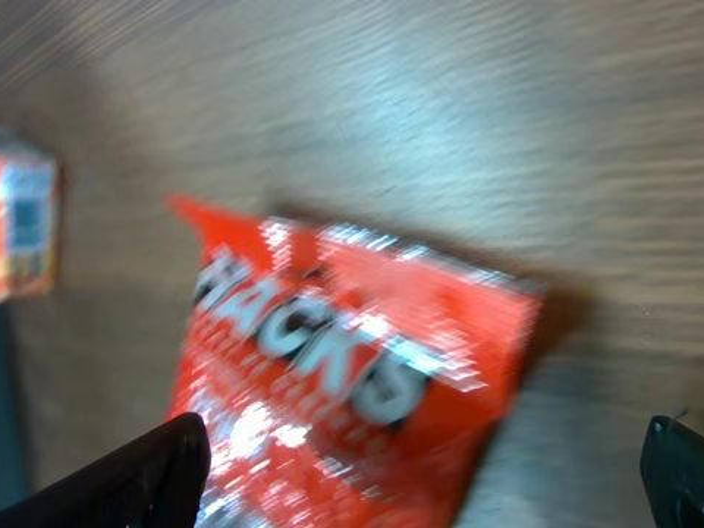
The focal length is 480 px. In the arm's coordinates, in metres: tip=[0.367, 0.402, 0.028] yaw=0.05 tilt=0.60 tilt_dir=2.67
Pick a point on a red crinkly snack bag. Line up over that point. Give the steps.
Red crinkly snack bag: pixel (357, 336)
Where the gripper would land: (454, 413)
Gap right in the picture: about -0.027 m
Gap up in the picture: about 0.012 m
Picture right, in the arm's axes = (cos(yaw), sin(yaw)) = (cos(0.05), sin(0.05)) = (0.999, 0.050)
Picture up, in the arm's axes = (-sin(yaw), cos(yaw)) = (-0.050, 0.999)
Move = gap right * picture right + gap up * picture up = -0.027 * (0.999, 0.050) + 0.012 * (-0.050, 0.999) = (-0.028, 0.011) m
Goal = tip + move = (0.367, 0.402) + (-0.028, 0.011) = (0.339, 0.413) m
Length of the move = sqrt((-0.028)^2 + 0.011^2) = 0.030 m
Lined up to begin with (within 0.02 m)? 0.030 >= 0.02, so no
